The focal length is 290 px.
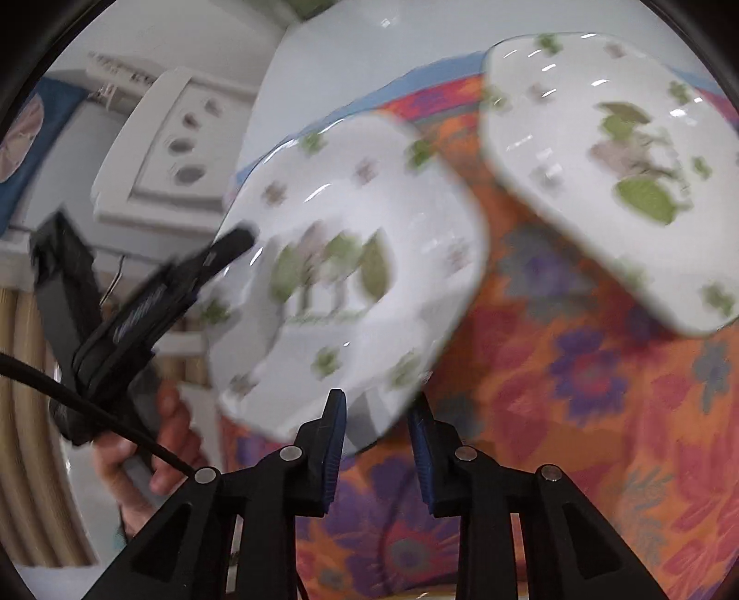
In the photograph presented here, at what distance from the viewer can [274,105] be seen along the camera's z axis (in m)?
0.263

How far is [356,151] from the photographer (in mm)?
143

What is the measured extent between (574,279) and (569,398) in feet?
0.173

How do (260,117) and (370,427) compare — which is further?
(260,117)

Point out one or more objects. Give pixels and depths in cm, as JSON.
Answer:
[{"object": "flowered mat", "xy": [578, 369], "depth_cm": 9.8}]

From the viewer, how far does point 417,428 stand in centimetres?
9.3

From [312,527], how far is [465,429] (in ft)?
0.401

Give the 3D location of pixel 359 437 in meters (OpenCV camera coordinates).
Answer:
(-0.005, 0.046, 0.112)

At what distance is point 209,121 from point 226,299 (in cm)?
40.1

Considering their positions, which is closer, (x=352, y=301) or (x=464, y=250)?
(x=464, y=250)

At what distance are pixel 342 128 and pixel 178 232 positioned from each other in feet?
0.928

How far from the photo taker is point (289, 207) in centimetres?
17.4

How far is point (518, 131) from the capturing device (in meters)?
0.091

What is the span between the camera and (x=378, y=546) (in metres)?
0.129

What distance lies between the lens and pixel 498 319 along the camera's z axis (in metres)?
0.118

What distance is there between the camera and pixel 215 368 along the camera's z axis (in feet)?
0.555

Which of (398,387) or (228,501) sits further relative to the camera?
(398,387)

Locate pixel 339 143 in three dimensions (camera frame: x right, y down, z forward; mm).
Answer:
(-20, -111, 145)
